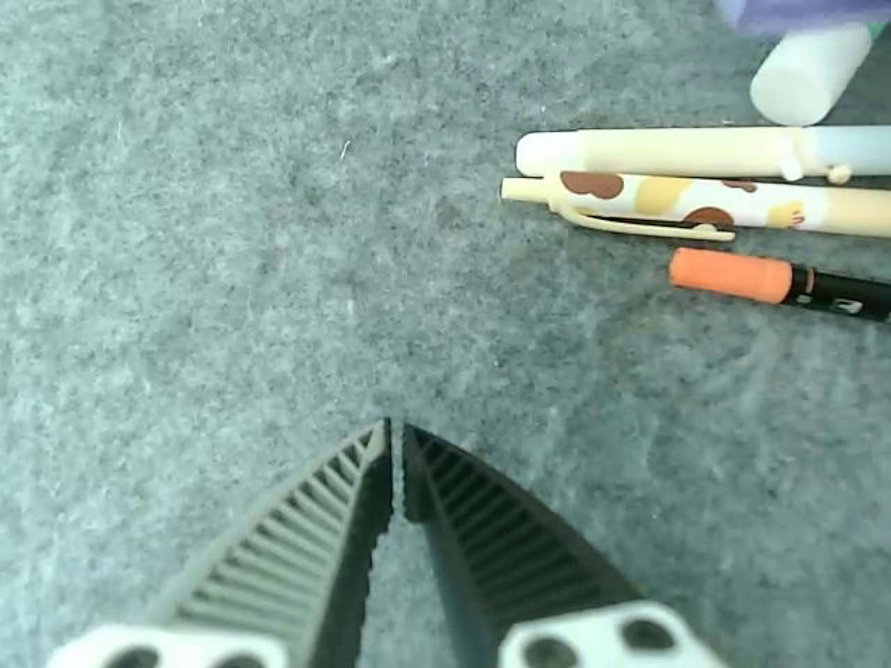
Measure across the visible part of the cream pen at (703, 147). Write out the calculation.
Physical span ≈ 1.1 cm
Endpoints: (703, 129), (704, 176)
Span in the image = √((704 − 703)² + (176 − 129)²) = 47 px
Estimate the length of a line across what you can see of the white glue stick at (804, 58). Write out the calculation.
Physical span ≈ 2.0 cm
Endpoints: (780, 42), (846, 86)
Span in the image = √((846 − 780)² + (86 − 42)²) = 79 px
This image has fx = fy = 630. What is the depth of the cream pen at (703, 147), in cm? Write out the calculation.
Distance from the camera = focal length × physical span / span in the image = 630 × 1.1 / 47 = 14.7 cm
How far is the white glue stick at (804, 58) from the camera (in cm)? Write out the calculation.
Distance from the camera = focal length × physical span / span in the image = 630 × 2.0 / 79 = 15.9 cm
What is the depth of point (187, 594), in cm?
7.8
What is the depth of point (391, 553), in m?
0.145
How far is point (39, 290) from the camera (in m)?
0.165
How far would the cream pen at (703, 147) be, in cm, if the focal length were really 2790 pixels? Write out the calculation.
Distance from the camera = focal length × physical span / span in the image = 2790 × 1.1 / 47 = 65.3 cm
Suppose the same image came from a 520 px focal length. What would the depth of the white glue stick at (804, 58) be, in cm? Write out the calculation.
Distance from the camera = focal length × physical span / span in the image = 520 × 2.0 / 79 = 13.2 cm
